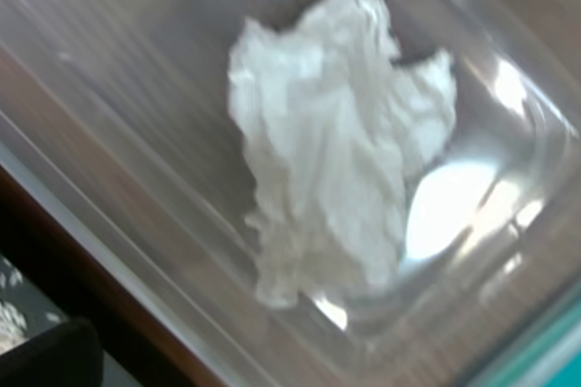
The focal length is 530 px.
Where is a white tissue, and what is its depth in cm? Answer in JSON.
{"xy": [342, 115], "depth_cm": 22.0}
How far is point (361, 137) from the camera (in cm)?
22.3
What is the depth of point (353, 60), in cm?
22.4
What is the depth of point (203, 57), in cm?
26.8
